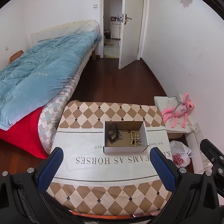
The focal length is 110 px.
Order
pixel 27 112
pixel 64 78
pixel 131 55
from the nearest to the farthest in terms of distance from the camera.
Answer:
pixel 27 112
pixel 64 78
pixel 131 55

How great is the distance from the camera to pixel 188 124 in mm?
825

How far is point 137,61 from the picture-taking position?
2230mm

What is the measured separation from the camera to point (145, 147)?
1.312 ft

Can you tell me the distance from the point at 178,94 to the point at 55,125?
1.240m

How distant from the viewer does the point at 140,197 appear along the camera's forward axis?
30.1 cm

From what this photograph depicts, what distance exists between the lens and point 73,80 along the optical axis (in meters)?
0.789

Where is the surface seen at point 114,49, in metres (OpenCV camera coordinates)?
(0.094, -1.896, 2.802)

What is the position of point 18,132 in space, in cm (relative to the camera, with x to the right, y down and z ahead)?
(-56.3, 12.0, 44.7)

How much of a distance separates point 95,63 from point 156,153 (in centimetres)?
222.4

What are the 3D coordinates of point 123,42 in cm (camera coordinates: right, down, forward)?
(21.0, -115.5, 147.2)

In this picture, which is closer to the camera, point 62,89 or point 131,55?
point 62,89

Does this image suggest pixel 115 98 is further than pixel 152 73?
No

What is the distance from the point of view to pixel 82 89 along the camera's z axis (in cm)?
141.6

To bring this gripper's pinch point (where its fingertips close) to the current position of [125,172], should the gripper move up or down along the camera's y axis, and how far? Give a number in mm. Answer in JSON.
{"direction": "down", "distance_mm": 202}

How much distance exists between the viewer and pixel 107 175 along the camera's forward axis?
0.364 meters

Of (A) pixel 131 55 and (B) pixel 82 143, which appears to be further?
(A) pixel 131 55

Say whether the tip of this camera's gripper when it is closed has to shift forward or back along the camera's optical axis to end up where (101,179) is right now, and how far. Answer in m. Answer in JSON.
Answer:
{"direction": "forward", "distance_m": 0.220}

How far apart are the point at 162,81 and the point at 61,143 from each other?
4.911ft

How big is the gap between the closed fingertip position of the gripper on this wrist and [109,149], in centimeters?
28.4

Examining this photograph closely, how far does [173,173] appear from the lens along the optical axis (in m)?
0.064

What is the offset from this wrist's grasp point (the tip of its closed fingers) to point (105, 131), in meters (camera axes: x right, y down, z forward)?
(-0.020, 0.041, 0.305)

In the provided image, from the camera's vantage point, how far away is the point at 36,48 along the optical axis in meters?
1.245

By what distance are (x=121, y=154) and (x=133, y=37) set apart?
2.088m

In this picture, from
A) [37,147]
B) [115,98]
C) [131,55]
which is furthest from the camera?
[131,55]

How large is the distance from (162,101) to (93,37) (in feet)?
4.605

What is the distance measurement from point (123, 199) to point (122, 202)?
0.014m
